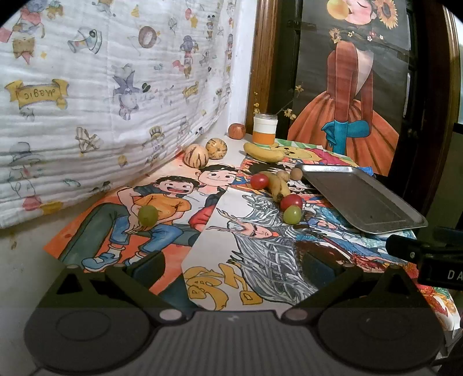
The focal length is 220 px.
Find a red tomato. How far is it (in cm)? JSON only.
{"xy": [291, 202], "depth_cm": 29.2}
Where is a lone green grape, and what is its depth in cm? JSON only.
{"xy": [148, 215], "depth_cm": 23.4}
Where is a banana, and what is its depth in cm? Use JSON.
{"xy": [276, 186], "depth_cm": 33.3}
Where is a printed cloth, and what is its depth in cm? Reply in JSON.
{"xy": [101, 87], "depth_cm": 18.3}
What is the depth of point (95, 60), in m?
0.157
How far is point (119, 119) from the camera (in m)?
0.226
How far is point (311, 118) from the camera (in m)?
0.921
